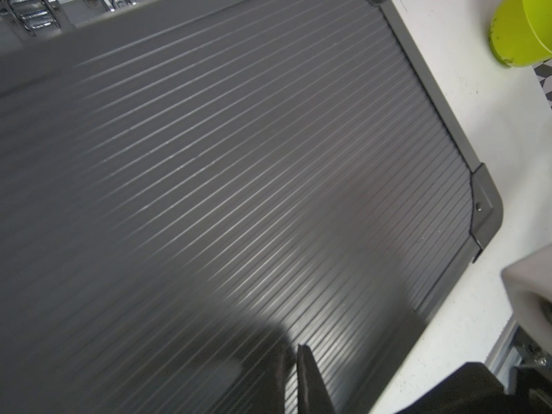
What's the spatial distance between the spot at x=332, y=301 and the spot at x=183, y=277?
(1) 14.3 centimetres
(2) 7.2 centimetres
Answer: 2
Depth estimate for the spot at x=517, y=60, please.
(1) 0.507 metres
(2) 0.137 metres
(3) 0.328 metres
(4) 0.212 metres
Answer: 3
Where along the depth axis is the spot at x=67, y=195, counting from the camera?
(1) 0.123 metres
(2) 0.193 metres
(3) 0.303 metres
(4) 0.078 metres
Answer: 4
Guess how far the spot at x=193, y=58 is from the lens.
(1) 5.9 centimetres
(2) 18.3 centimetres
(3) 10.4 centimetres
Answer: 3
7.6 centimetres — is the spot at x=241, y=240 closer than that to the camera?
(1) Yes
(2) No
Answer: 2
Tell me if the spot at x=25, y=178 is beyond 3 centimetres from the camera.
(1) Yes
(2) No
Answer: 1
